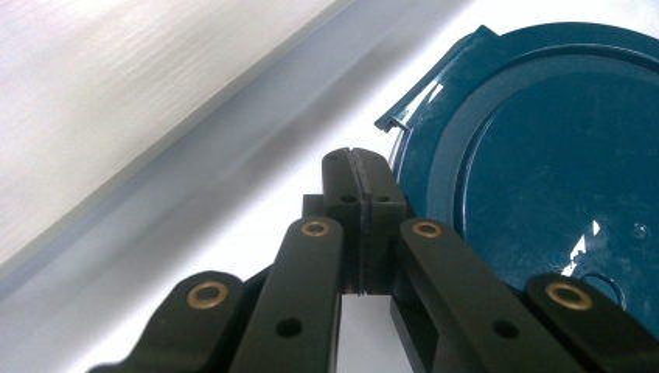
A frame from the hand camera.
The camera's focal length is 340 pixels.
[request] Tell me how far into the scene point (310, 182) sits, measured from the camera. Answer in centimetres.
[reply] About 16.5 centimetres.
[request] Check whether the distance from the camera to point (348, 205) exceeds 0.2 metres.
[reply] no
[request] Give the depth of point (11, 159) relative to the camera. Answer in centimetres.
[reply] The camera is 13.9 centimetres from point (11, 159).
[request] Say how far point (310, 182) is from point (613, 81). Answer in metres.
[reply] Somewhere around 0.118 metres.
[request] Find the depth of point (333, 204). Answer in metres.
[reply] I'd estimate 0.084 metres.
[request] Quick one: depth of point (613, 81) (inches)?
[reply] Roughly 3.9 inches.
